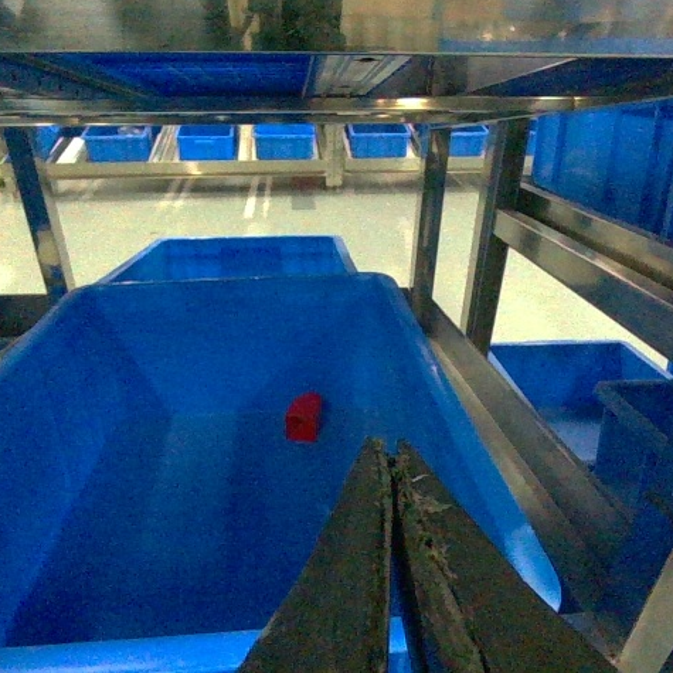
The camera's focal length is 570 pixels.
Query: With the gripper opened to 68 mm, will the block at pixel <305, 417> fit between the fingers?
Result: Yes.
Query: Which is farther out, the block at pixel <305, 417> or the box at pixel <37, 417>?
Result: The block.
